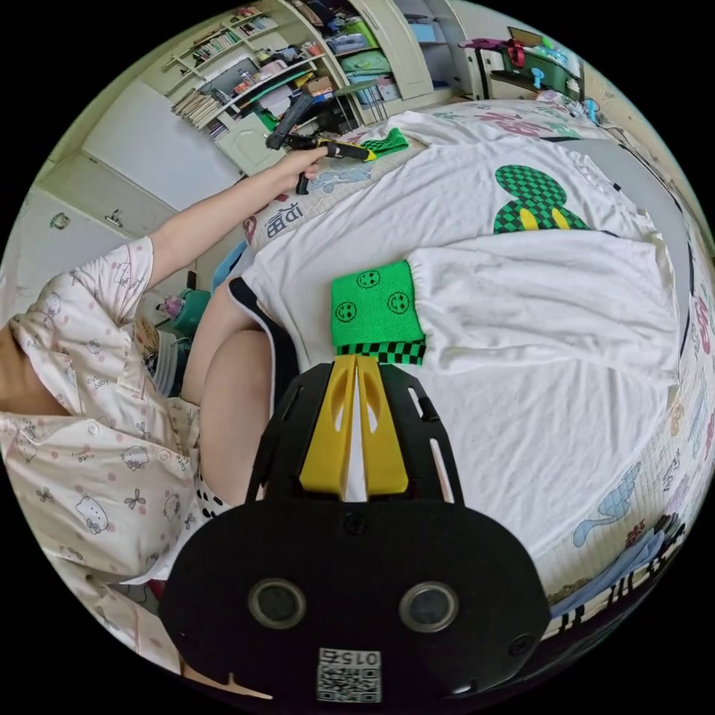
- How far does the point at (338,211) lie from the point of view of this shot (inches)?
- Approx. 15.4 in
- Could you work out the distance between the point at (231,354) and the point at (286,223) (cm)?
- Approx. 38.3 cm
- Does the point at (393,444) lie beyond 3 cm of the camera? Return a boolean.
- True
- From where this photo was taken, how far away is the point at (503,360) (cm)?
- Approx. 20.7 cm
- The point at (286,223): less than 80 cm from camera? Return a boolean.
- True
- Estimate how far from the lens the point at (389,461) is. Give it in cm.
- Approx. 6.6 cm
